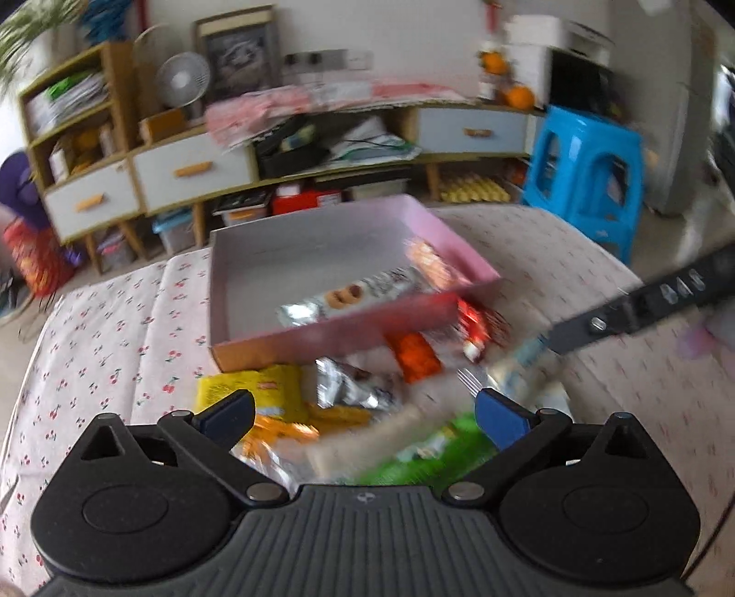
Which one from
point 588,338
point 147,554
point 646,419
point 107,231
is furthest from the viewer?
point 107,231

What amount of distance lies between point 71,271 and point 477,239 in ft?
4.747

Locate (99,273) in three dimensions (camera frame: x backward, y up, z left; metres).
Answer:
(-1.004, 0.149, 1.004)

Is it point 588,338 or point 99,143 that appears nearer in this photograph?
point 588,338

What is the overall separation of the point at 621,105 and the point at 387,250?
1606 mm

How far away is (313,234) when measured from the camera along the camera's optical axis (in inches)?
16.18

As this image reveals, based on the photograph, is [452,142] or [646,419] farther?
[452,142]

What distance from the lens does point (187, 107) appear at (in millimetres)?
885

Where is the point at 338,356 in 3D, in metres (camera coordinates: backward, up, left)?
(-0.276, -0.036, 0.021)

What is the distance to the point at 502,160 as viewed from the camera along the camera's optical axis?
144.1cm

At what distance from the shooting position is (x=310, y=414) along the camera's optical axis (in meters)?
0.238

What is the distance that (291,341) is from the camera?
0.254m

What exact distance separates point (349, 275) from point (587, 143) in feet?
2.841

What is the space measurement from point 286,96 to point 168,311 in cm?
85.1

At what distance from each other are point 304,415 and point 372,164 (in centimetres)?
95.2

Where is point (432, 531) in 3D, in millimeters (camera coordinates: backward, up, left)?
(-49, -38, -12)

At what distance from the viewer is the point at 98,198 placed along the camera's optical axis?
0.808 m

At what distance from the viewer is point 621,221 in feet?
2.800

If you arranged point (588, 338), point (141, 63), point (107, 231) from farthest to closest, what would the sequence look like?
point (107, 231), point (141, 63), point (588, 338)

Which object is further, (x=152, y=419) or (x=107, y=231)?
(x=107, y=231)

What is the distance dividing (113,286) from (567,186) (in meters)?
1.104

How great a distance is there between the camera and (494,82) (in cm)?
98.8

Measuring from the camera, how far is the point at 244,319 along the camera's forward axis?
32.7 centimetres
